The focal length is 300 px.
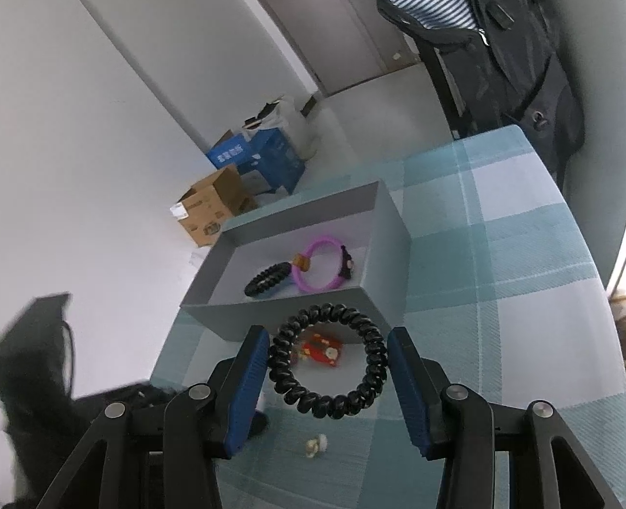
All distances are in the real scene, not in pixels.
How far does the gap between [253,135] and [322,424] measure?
1.434 meters

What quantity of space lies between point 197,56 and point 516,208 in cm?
176.9

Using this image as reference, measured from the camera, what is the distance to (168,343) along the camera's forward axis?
0.336m

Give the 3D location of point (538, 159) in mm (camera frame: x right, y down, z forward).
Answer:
(204, -88, 206)

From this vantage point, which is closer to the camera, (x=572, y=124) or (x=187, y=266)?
(x=572, y=124)

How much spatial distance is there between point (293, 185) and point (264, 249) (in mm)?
1169

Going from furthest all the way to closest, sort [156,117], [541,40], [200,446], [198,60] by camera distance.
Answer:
[198,60]
[156,117]
[541,40]
[200,446]

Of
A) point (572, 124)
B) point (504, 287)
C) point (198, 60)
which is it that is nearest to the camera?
point (504, 287)

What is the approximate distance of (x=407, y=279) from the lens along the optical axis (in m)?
0.214

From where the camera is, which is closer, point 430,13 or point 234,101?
point 430,13

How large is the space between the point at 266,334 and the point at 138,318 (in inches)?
42.44

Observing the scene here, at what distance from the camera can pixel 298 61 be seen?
211.5 cm

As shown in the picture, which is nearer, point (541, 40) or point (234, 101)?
point (541, 40)

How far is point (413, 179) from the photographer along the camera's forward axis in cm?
29.1

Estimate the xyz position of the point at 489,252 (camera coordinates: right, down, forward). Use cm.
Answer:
(12.5, -0.2, 18.7)

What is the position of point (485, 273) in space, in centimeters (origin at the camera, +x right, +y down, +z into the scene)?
(11.6, 1.3, 17.9)

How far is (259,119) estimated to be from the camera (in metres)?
1.391

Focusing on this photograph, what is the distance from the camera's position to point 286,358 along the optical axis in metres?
0.114

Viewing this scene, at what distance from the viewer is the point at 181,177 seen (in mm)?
1194

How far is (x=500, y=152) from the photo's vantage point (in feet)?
0.792

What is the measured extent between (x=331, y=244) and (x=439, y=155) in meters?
0.157

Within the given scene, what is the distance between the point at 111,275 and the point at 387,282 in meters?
1.053

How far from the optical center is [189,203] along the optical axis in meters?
1.038
